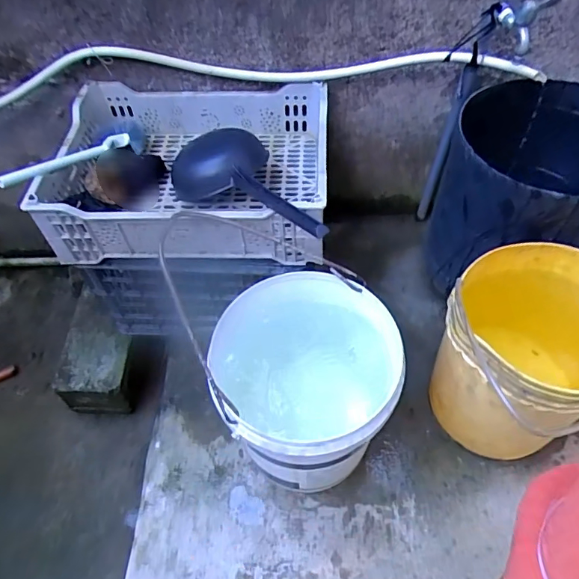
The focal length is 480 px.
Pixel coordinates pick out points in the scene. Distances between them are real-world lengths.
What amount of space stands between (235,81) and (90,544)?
1.122 m

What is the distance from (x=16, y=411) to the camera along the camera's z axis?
1189 millimetres

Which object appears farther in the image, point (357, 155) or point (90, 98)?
point (357, 155)

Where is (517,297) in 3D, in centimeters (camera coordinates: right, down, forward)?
(43.5, 1.5, 91.4)

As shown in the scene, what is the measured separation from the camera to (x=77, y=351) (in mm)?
1216

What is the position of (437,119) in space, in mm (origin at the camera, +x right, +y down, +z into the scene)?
(351, -404, 1135)

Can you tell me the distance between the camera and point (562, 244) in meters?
0.861

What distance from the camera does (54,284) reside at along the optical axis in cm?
153.2

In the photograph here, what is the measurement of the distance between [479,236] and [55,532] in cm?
117.1

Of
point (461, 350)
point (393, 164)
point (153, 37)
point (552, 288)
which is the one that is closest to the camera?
point (461, 350)

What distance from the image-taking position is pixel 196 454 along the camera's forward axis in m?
1.030

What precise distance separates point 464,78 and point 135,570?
3.827 feet

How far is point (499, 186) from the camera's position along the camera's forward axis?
0.844 m

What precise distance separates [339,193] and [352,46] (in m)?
0.399

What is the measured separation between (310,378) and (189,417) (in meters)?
0.399

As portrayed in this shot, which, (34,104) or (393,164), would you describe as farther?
(393,164)

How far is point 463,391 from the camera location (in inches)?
34.95

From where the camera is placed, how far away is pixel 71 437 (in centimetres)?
120.8

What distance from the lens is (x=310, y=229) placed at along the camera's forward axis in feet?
2.479

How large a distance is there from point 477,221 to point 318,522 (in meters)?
0.667

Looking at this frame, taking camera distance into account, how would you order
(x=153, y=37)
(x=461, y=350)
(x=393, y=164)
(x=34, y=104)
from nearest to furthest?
(x=461, y=350) < (x=153, y=37) < (x=34, y=104) < (x=393, y=164)

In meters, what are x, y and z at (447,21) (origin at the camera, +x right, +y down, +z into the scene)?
(0.313, -0.530, 0.945)

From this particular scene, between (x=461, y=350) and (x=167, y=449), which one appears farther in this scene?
(x=167, y=449)
